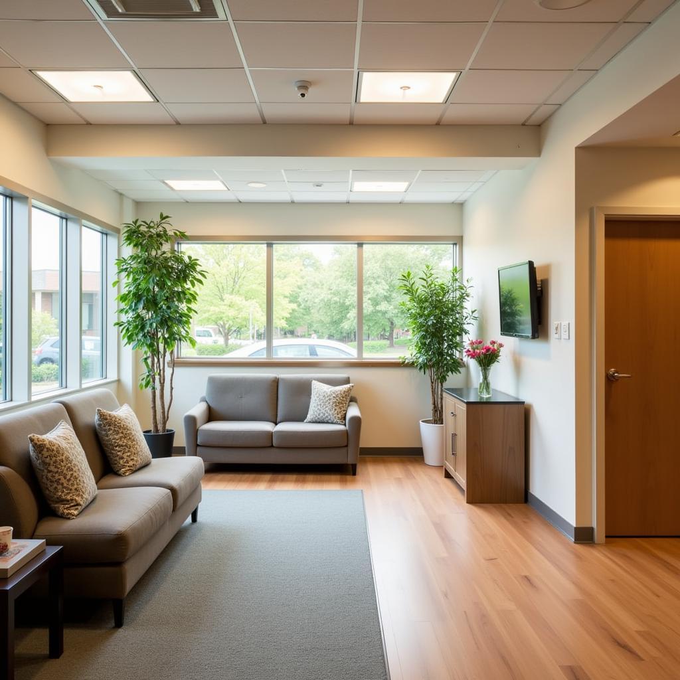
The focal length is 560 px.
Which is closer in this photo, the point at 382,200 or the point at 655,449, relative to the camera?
the point at 655,449

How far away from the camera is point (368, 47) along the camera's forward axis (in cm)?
278

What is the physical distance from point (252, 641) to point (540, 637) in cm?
117

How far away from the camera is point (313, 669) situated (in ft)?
6.72

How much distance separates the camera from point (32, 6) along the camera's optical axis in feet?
8.02

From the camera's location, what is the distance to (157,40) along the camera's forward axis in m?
2.73

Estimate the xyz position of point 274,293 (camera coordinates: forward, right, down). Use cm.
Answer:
(597, -70, -50)

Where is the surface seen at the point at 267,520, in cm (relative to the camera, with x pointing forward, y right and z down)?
(374, -49, 121)

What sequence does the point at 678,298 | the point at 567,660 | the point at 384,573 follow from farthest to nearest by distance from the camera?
the point at 678,298 > the point at 384,573 > the point at 567,660

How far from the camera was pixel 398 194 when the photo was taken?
17.9 ft

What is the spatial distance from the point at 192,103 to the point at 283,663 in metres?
3.11

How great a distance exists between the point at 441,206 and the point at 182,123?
117 inches

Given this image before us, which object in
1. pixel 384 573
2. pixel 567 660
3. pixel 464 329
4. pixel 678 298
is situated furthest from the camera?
pixel 464 329

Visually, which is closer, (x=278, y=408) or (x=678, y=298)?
(x=678, y=298)

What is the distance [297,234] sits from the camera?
230 inches

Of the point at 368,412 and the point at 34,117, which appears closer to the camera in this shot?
the point at 34,117

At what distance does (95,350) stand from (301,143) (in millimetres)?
2777

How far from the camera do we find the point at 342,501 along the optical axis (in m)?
4.16

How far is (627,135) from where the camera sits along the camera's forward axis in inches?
123

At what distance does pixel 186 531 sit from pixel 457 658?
6.48 ft

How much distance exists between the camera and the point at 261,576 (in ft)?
9.39

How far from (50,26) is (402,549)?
3239 mm

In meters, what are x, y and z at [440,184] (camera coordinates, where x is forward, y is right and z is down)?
(5.04, 0.91, -1.40)
